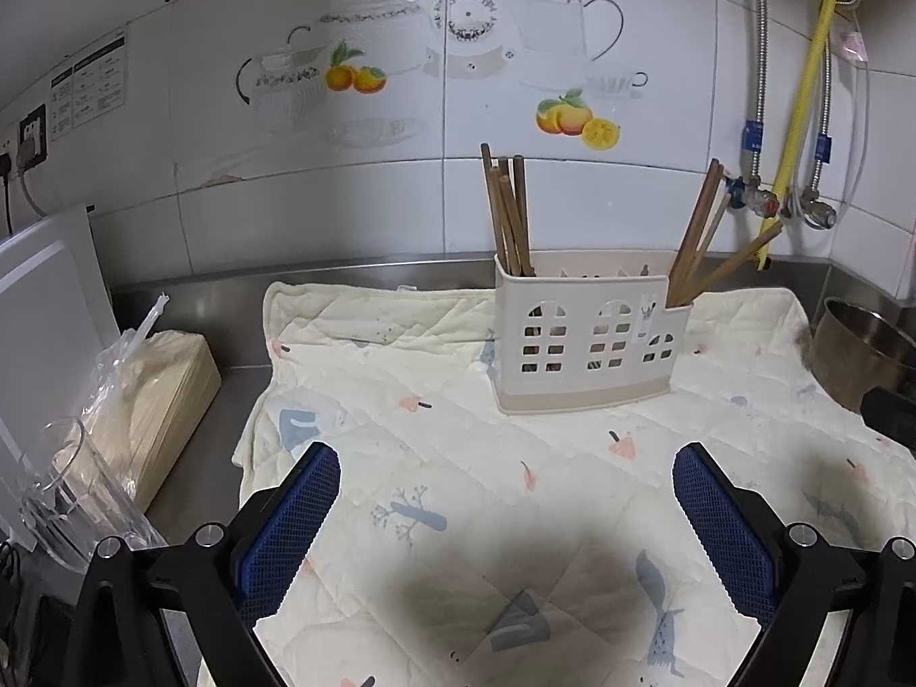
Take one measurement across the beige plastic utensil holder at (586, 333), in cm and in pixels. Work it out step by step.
True size ≈ 15.4 cm
Opposite edges: (591, 250), (591, 407)
Size in the image = 407 - 250 = 157 px
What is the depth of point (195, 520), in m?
0.255
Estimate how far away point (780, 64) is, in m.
0.394
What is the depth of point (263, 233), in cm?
41.1
